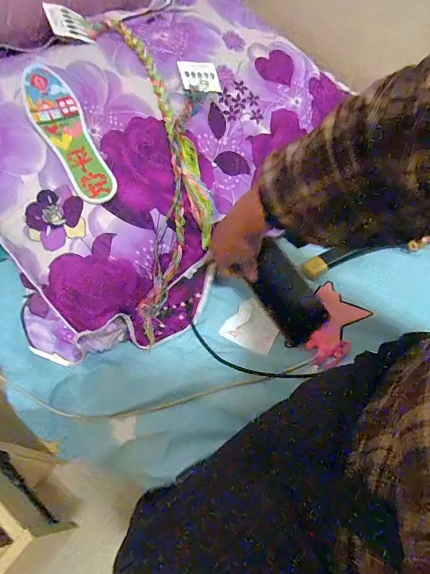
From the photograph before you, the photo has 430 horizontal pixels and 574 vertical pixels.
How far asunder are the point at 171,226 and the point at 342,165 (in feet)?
0.96

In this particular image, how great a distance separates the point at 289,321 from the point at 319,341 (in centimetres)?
5.3

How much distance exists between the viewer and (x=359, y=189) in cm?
29.1

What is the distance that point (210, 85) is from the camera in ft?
1.95

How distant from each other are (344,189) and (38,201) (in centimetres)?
39.1

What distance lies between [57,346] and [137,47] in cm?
47.2

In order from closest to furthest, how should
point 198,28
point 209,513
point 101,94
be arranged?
1. point 209,513
2. point 101,94
3. point 198,28

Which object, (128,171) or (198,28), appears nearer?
(128,171)

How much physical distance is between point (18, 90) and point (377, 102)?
0.47m

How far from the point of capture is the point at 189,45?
0.62m

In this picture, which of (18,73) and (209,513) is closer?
(209,513)

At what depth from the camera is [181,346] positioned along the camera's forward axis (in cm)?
51.9

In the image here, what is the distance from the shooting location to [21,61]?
20.33 inches

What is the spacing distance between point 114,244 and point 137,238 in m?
0.03

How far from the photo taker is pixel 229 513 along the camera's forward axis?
401 mm

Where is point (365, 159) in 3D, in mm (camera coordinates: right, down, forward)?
(112, -96, 274)

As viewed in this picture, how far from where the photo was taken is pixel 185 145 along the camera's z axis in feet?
1.80

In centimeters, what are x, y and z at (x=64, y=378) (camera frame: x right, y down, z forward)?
(-20.3, 12.3, 49.4)

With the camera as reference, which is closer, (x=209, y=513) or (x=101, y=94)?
(x=209, y=513)

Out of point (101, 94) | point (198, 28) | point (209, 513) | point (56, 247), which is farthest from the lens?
point (198, 28)

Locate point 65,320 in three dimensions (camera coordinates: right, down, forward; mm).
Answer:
(-202, 45, 497)

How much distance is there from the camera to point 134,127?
546mm

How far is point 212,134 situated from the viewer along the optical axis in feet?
1.90
